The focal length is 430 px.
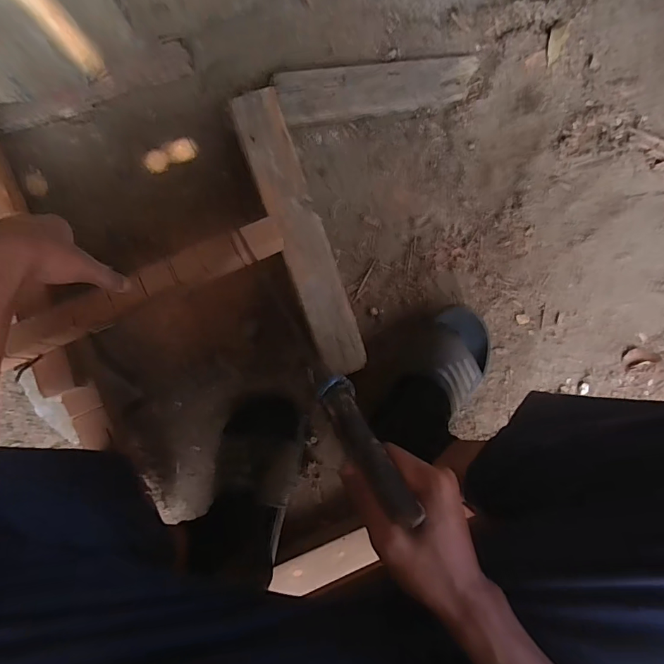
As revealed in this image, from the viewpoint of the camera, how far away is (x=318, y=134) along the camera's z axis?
62.9 centimetres

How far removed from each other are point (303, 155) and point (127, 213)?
256mm

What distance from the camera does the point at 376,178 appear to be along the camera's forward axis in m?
0.631

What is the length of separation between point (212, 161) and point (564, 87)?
54.2 cm

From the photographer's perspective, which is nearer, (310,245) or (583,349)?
(310,245)

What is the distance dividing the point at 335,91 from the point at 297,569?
641 millimetres

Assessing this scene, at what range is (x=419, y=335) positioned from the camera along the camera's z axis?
0.606m

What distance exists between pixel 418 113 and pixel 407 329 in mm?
309

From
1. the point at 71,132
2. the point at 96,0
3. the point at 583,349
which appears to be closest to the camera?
the point at 96,0

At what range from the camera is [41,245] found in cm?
31.3

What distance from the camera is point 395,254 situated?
63.1 centimetres

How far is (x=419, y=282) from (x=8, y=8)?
1.830 ft

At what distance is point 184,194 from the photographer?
0.613 meters

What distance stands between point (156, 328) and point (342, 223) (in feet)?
0.962

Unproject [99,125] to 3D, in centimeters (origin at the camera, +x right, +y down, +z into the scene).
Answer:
(-31.5, -28.0, 58.8)

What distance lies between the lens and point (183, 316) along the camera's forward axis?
0.573m

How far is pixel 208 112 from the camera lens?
1.997ft

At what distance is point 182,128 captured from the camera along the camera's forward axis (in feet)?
1.992

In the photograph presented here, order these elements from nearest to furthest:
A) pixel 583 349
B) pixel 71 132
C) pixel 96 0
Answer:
pixel 96 0 < pixel 71 132 < pixel 583 349

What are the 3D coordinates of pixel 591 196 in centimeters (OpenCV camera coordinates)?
(38.6, -20.2, 64.5)

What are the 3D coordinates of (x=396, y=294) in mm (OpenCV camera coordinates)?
(92, -54, 619)

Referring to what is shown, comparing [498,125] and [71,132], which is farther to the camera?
[498,125]

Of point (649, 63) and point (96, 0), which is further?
point (649, 63)
